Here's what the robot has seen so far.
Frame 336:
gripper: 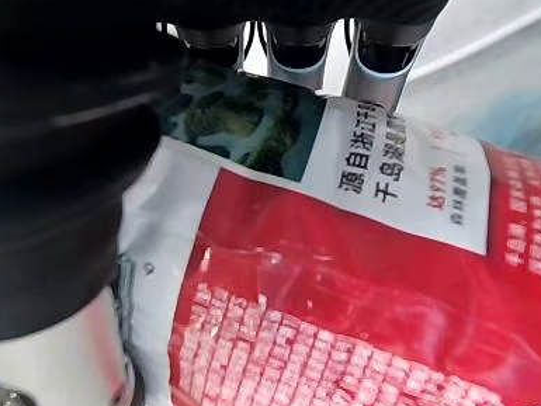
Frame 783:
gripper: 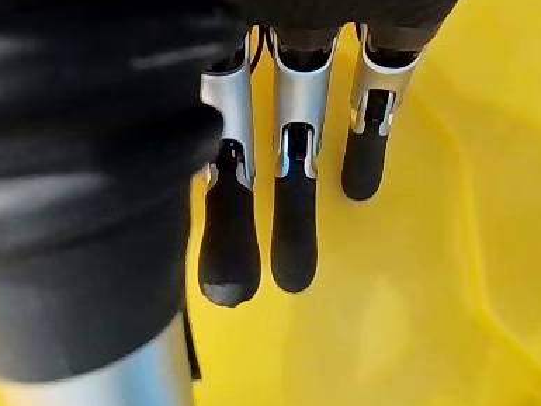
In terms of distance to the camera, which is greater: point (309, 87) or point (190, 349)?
Point (309, 87).

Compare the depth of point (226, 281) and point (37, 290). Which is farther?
Point (226, 281).

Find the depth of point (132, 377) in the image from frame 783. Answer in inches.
About 2.5in.

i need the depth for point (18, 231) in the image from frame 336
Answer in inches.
About 2.1in.

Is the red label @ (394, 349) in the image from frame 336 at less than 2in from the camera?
No.

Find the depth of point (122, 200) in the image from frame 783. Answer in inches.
About 2.1in.

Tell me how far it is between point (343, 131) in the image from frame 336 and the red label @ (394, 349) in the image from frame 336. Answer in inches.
About 1.9in.

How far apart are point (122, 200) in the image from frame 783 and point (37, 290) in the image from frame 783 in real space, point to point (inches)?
About 0.6in.

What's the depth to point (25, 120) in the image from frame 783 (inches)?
About 1.8in.

